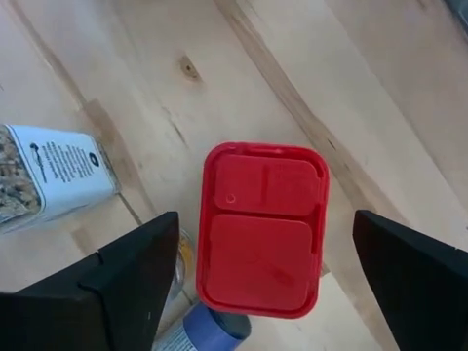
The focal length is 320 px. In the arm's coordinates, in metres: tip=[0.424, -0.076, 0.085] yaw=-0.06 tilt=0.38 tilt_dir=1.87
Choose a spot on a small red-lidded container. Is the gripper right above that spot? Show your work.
Small red-lidded container: pixel (264, 232)
Where the gripper would land: (276, 224)
Gap right in the image ≈ -0.005 m
Gap up in the image ≈ -0.003 m
Image right, in the arm's axes = (cos(yaw), sin(yaw)) = (cos(-0.06), sin(-0.06)) = (0.998, -0.060)
Image up, in the arm's axes = (-sin(yaw), cos(yaw)) = (0.060, 0.998)
Move = gap right * image right + gap up * image up = -0.005 * (0.998, -0.060) + (-0.003) * (0.060, 0.998) = (-0.005, -0.003) m
Target = tip + move = (0.424, -0.076) + (-0.005, -0.003) = (0.419, -0.079) m
Distance to move = sqrt((-0.005)^2 + (-0.003)^2) = 0.006 m
Lined up (within 0.02 m)? 0.006 < 0.02, so yes
